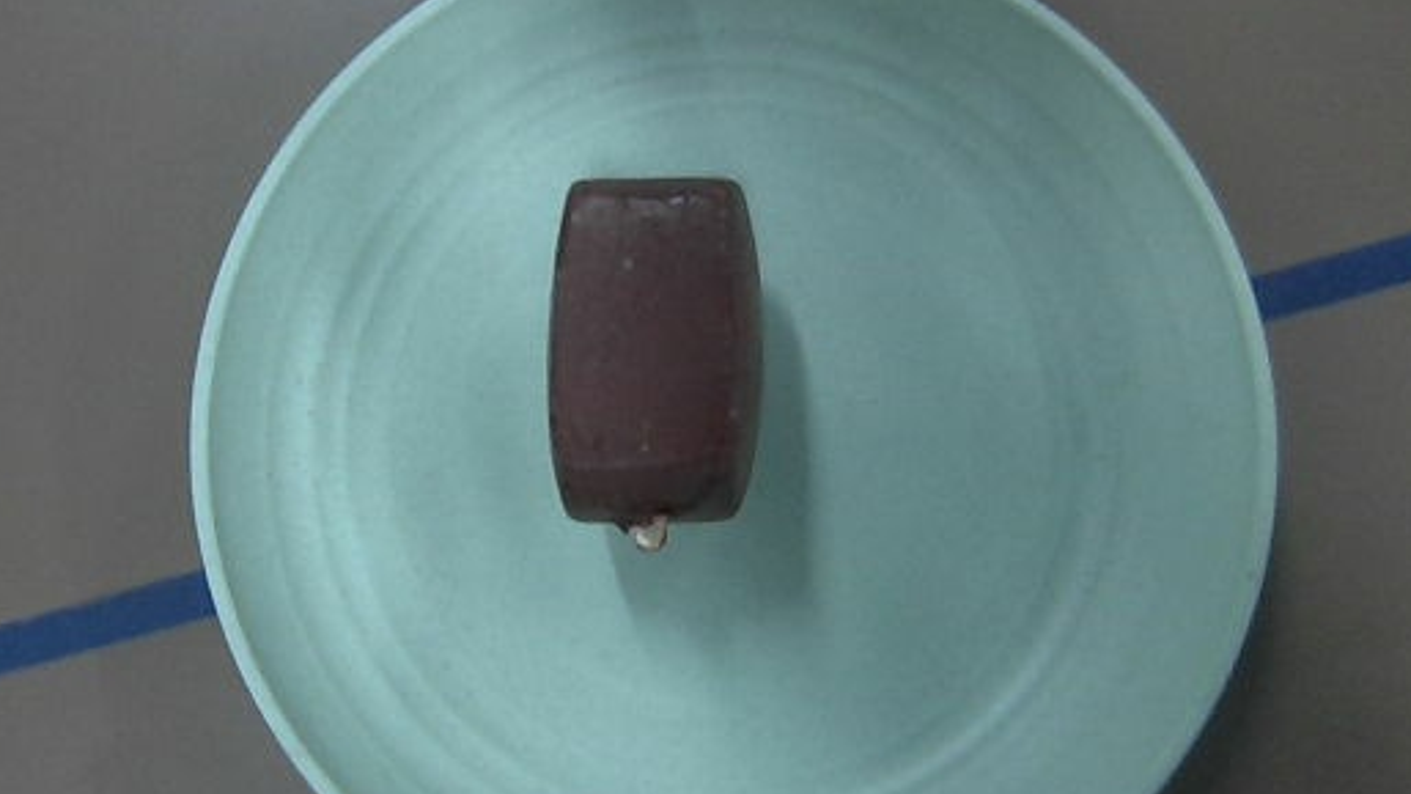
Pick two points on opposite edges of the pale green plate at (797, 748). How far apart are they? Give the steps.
Physical size ≈ 19.7 cm
Edges: (193, 449), (1272, 449)
Apparent size = 1272 - 193 = 1079 px
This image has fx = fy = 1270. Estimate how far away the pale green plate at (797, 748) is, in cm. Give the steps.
Distance from the camera = focal length * physical size / apparent size = 1270 * 19.7 / 1079 = 23.2 cm
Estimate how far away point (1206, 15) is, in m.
0.269
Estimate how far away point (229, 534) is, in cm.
23.4
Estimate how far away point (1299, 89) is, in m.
0.266
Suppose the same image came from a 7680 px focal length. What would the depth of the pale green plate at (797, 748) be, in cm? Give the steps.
Distance from the camera = focal length * physical size / apparent size = 7680 * 19.7 / 1079 = 140.2 cm
